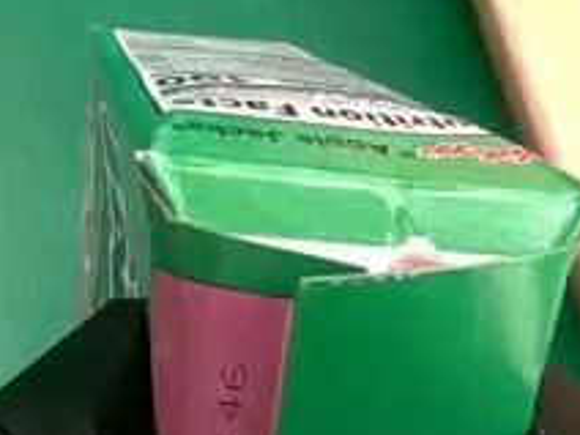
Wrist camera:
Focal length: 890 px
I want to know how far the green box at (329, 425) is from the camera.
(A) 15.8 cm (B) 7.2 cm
B
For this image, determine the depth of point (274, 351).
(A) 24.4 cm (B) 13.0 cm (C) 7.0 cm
C
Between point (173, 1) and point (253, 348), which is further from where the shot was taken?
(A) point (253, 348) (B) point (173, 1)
B
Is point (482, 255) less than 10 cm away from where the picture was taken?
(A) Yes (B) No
A
